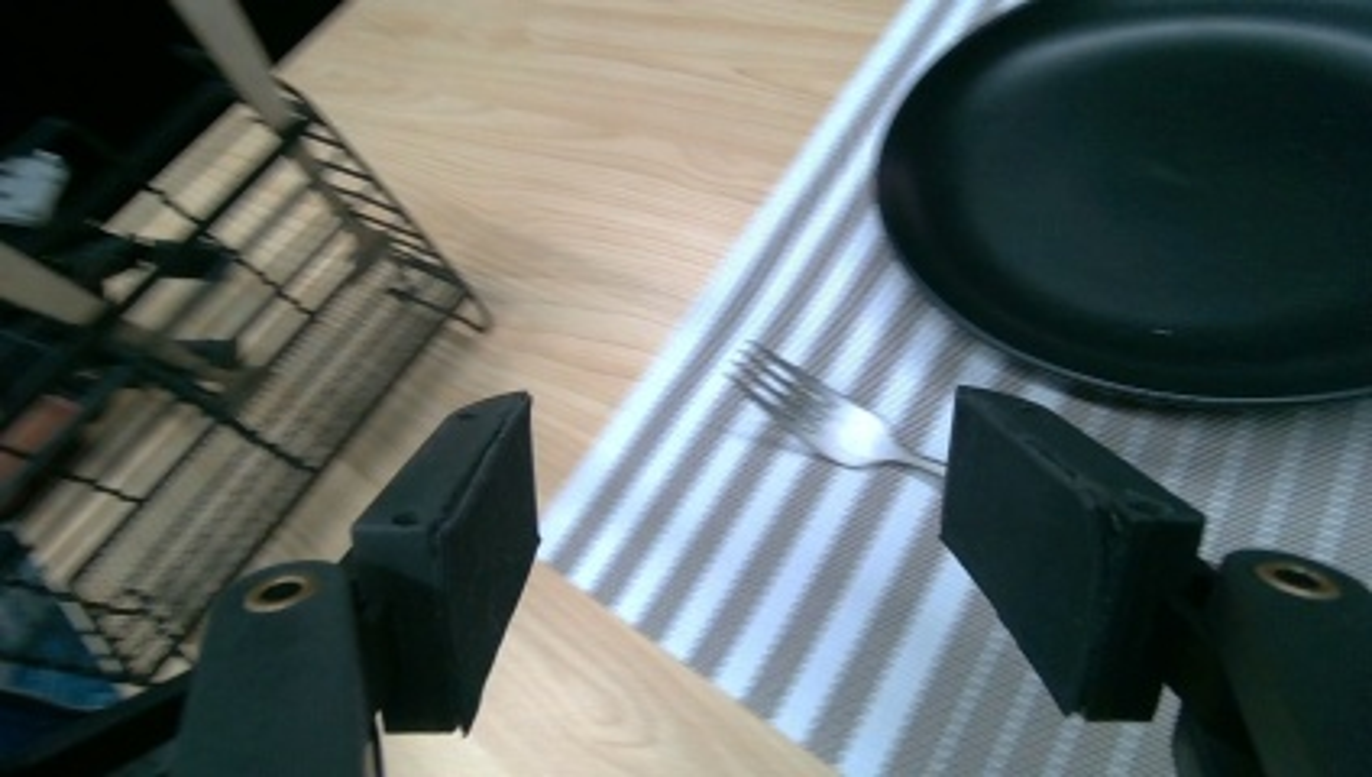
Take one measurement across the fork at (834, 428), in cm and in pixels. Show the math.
Actual span ≈ 2.4 cm
Edges: (819, 454), (851, 401)
Apparent span = √((851 − 819)² + (454 − 401)²) = 62 px
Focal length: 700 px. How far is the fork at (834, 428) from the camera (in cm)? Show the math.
Depth = focal length × actual span / apparent span = 700 × 2.4 / 62 = 27.1 cm
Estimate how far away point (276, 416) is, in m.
0.357
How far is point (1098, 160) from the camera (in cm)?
27.5
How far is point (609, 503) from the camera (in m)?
0.273
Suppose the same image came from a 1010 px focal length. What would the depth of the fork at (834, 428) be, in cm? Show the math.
Depth = focal length × actual span / apparent span = 1010 × 2.4 / 62 = 39.1 cm
